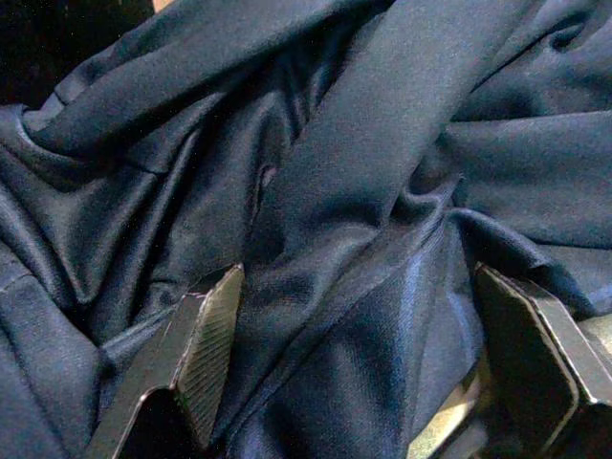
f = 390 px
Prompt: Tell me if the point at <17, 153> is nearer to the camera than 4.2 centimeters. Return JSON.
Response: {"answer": false}

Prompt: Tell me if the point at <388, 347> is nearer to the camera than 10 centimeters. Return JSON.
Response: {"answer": true}

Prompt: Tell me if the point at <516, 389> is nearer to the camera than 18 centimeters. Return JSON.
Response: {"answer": true}

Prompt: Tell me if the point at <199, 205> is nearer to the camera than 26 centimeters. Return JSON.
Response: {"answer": true}

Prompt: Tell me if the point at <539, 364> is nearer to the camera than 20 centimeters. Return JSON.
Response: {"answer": true}

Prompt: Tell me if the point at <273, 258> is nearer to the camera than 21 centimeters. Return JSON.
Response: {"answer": true}

